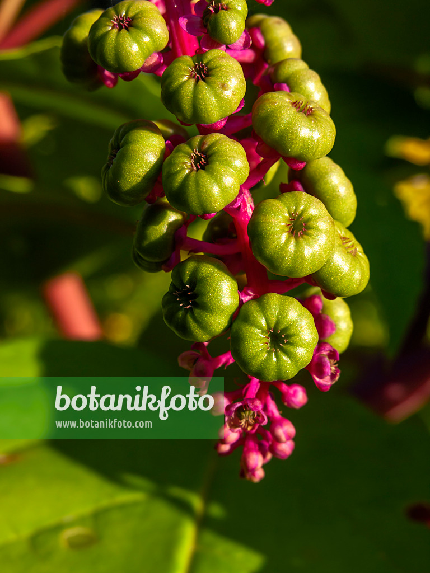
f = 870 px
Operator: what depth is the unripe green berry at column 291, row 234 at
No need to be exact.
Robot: Approximately 0.08 m.
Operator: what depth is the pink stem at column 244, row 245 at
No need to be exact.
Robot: Approximately 0.08 m.
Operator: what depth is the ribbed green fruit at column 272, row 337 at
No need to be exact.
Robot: Approximately 0.08 m.
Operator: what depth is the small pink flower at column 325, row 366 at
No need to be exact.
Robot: Approximately 0.08 m.
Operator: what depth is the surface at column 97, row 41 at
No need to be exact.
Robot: Approximately 0.08 m.
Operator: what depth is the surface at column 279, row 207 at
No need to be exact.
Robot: Approximately 0.08 m.
